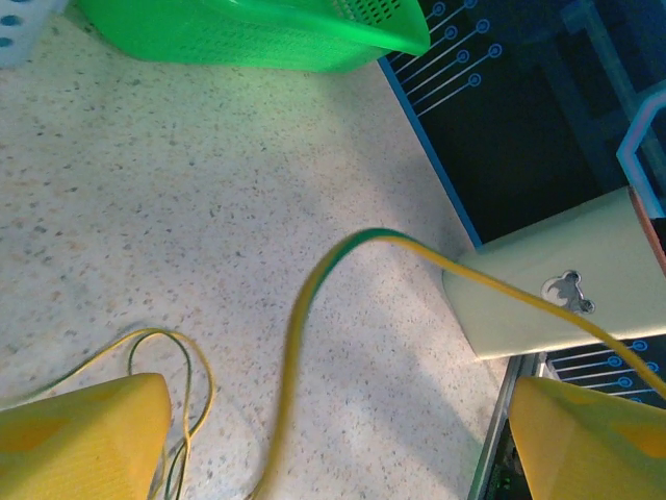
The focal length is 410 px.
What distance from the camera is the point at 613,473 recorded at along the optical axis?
6.1 centimetres

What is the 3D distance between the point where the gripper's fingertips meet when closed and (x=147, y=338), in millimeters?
152

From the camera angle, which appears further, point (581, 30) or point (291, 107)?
point (581, 30)

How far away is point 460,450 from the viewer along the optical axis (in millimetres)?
380

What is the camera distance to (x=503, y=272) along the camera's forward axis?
427mm

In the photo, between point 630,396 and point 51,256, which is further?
point 630,396

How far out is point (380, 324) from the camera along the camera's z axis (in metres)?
0.358

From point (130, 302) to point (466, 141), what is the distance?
532mm

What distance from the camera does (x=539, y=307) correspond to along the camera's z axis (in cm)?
41.1

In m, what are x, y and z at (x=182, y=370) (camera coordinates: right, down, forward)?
(-0.081, 0.065, 0.217)

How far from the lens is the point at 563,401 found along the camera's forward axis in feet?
0.249

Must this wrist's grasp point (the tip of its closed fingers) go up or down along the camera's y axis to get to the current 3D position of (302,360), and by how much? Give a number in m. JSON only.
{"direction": "down", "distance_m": 0.042}

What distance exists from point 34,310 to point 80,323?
19 mm

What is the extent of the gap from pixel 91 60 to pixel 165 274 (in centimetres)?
13.7

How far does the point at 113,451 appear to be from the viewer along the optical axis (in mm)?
73

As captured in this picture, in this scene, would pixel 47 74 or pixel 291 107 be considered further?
pixel 291 107

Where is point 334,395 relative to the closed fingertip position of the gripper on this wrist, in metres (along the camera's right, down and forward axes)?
(0.000, 0.070, 0.196)

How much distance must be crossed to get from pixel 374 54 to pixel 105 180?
299mm

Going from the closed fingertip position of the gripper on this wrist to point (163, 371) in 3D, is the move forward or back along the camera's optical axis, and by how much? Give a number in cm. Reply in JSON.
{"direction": "forward", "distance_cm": 11.6}

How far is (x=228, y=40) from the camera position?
0.261m

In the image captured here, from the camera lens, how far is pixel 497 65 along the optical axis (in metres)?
0.548

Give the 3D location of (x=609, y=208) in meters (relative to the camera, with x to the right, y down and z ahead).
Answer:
(0.254, -0.037, 0.369)

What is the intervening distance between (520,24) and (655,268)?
354 millimetres

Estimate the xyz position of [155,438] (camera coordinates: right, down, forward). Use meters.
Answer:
(-0.039, 0.041, 0.088)

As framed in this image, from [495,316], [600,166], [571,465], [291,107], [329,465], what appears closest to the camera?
[571,465]

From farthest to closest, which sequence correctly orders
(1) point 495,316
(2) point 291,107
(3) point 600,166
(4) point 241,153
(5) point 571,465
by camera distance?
(3) point 600,166, (1) point 495,316, (2) point 291,107, (4) point 241,153, (5) point 571,465

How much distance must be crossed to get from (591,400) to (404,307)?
32.1 cm
